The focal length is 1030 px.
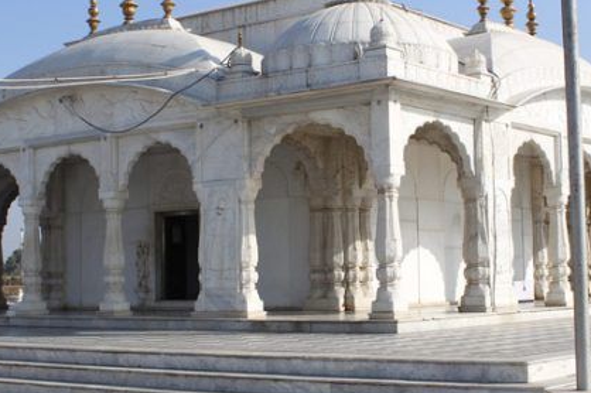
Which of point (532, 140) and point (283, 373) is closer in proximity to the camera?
point (283, 373)

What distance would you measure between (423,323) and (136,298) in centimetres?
712

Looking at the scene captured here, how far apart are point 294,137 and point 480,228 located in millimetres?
3291

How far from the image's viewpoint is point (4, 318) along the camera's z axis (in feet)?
54.2

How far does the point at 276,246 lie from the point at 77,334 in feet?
14.0

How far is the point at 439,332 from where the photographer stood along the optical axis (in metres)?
12.3

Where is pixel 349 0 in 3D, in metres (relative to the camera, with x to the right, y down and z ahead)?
(0.83, -2.98, 15.63)

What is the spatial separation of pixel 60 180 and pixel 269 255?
15.8ft

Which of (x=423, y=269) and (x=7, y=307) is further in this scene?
(x=7, y=307)

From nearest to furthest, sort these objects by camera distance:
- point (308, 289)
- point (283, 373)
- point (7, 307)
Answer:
point (283, 373)
point (308, 289)
point (7, 307)

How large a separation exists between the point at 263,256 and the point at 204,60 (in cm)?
342

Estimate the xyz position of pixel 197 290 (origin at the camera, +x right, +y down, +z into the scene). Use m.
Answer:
(-1.74, 1.67, 18.19)

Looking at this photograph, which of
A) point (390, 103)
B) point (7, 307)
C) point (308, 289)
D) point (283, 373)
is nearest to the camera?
point (283, 373)

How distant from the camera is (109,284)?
16042 millimetres

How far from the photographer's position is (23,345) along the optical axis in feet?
37.0

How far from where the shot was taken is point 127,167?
16.1 meters

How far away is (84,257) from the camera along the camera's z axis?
1897 centimetres

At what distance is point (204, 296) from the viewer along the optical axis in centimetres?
1468

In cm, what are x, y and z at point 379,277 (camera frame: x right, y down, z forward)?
(106, 103, 1296)

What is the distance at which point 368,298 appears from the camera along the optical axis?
640 inches

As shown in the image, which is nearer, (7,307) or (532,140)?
(532,140)

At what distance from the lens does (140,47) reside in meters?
16.4

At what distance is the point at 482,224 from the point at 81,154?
6505 millimetres
